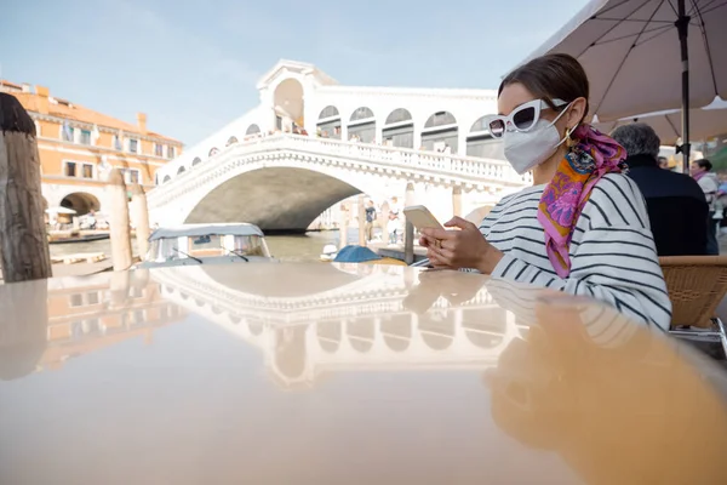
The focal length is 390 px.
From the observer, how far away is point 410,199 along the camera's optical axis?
9078mm

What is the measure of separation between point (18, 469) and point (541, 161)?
3.94ft

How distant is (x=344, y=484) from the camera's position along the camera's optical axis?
204mm

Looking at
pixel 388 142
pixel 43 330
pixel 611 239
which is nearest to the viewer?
pixel 43 330

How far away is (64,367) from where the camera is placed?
37 centimetres

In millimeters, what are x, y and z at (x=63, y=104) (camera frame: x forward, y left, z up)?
(22094, 16891, 7746)

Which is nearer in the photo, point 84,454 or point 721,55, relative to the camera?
point 84,454

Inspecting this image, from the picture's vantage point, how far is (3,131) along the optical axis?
181 cm

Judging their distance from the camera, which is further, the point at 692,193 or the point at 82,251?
the point at 82,251

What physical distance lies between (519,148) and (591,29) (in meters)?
2.45

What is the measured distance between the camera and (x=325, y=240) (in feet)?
51.0

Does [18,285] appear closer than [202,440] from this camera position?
No

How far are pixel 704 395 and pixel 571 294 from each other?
0.41 metres

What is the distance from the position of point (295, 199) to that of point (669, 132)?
13482mm

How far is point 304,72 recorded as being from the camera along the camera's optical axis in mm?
17031

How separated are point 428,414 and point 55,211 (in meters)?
22.2

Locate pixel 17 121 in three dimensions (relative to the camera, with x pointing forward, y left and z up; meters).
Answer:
(1.85, 1.63, 0.57)

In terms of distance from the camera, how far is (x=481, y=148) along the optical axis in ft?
43.0

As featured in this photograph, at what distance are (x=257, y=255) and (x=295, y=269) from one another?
2.31 m

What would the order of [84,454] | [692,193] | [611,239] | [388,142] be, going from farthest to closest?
1. [388,142]
2. [692,193]
3. [611,239]
4. [84,454]

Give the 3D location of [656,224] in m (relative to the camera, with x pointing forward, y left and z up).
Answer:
(1.71, -1.27, 0.08)

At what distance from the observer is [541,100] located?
1.05 meters

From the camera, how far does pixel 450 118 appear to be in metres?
13.8
